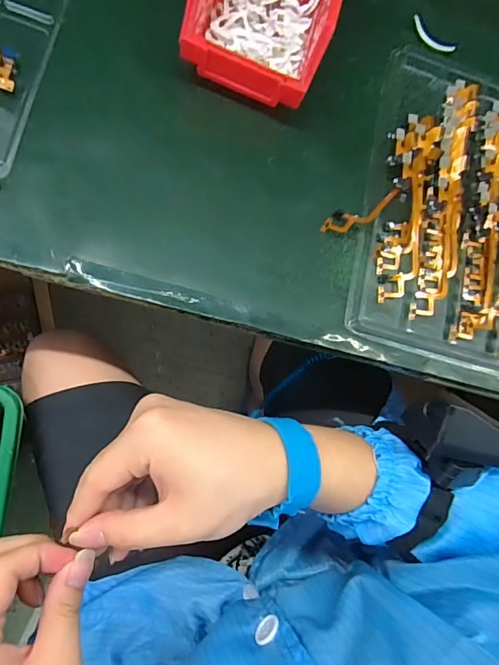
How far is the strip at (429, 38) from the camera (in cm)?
41.3
